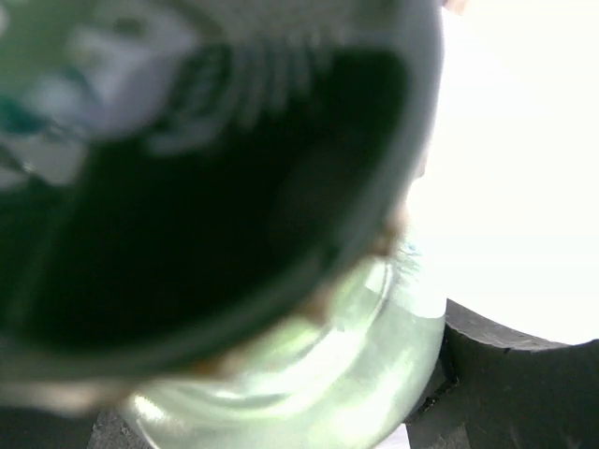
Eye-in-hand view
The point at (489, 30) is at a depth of 232 mm.
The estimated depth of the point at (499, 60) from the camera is 224 mm.
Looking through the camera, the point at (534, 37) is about 228 mm away.
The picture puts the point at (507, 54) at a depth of 225 mm.
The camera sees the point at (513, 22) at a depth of 233 mm.
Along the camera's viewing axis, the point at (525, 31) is 230 mm out.
